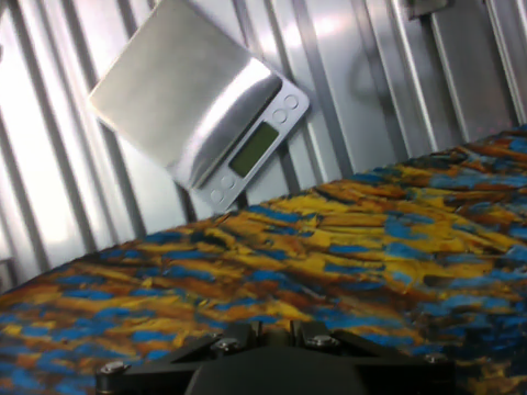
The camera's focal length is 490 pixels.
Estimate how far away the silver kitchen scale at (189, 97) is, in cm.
33.7
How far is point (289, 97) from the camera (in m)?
0.34
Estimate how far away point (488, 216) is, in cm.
34.3
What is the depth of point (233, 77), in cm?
33.7
